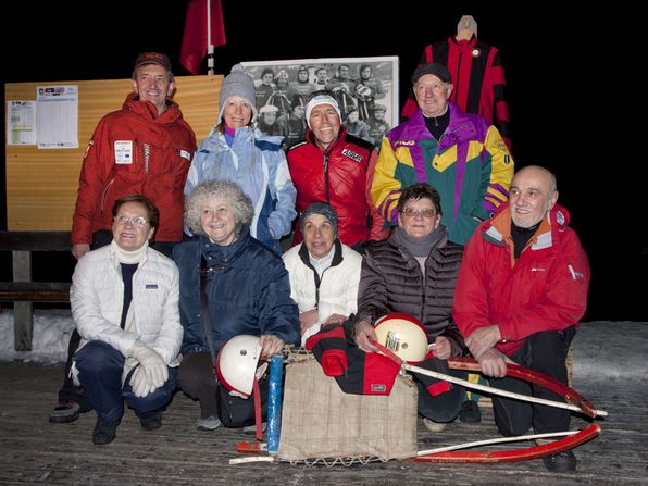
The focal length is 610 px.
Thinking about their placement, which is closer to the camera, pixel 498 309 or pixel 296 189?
pixel 498 309

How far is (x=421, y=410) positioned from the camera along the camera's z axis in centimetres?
362

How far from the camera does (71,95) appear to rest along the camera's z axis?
5540 mm

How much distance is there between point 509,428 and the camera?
344 cm

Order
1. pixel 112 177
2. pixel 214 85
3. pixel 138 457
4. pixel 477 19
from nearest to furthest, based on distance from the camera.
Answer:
pixel 138 457 < pixel 112 177 < pixel 214 85 < pixel 477 19

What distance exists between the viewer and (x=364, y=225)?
449cm

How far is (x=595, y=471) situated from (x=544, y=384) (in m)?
0.53

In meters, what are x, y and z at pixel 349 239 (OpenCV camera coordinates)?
(0.18, -0.02, 4.37)

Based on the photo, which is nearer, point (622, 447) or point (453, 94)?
point (622, 447)

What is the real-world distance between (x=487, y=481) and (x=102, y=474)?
6.27 ft

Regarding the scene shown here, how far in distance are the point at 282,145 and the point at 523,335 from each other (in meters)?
2.13

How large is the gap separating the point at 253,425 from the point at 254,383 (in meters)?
0.52

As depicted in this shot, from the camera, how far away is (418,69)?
168 inches

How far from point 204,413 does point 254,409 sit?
48 cm

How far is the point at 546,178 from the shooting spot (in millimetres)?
3362

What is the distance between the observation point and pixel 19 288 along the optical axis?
5.52 m

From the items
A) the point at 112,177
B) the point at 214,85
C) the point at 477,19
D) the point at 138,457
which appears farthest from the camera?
the point at 477,19

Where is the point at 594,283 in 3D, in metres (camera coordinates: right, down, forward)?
(5.24, 0.78, 11.84)

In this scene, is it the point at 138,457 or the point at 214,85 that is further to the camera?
the point at 214,85

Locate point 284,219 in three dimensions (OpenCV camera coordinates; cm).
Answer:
(-27, -16, 410)

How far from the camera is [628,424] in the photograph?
3.81 meters

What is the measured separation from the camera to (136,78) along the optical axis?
14.3 feet

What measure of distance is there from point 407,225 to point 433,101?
39.2 inches
